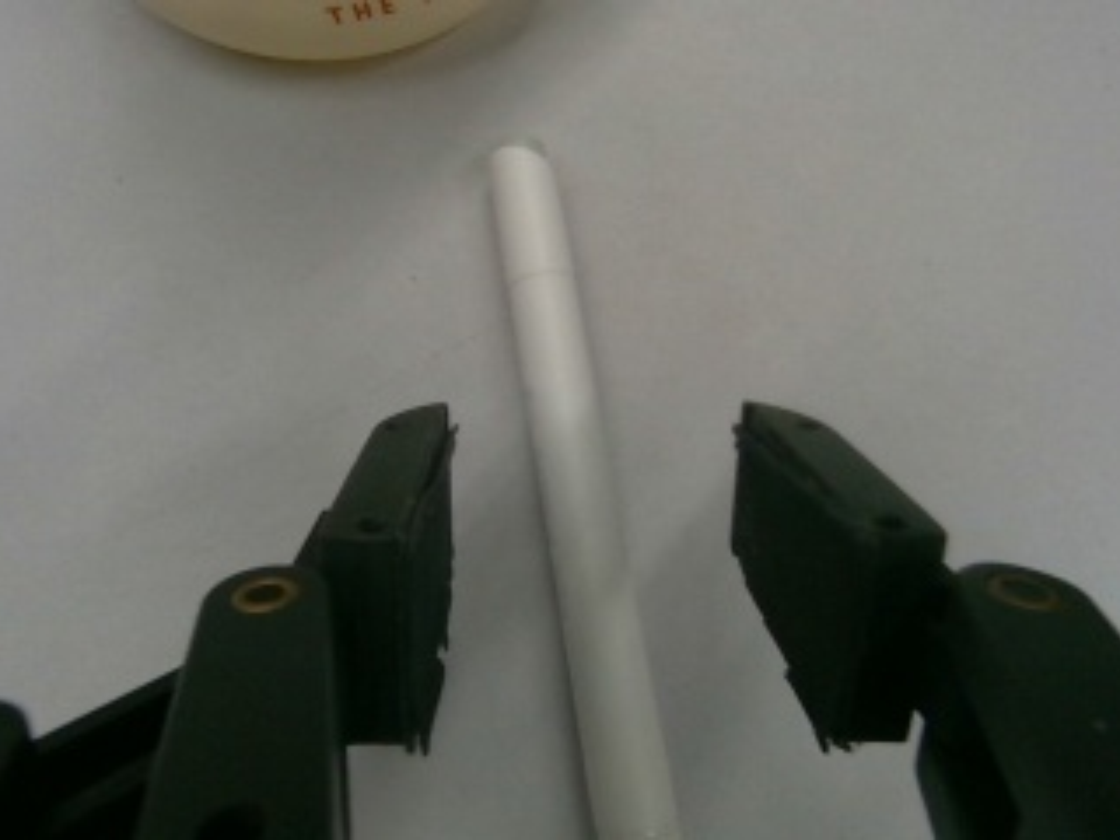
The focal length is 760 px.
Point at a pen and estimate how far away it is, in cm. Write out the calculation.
Position in the image: (568, 435)
Endpoints: (539, 501), (615, 488)
Apparent size = sqrt((615 - 539)^2 + (501 - 488)^2) = 77 px
Real size: about 1.3 cm
Depth = focal length * real size / apparent size = 760 * 1.3 / 77 = 12.8 cm
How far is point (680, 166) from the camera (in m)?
0.153
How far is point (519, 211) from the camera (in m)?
0.138
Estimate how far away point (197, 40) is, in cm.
15.4
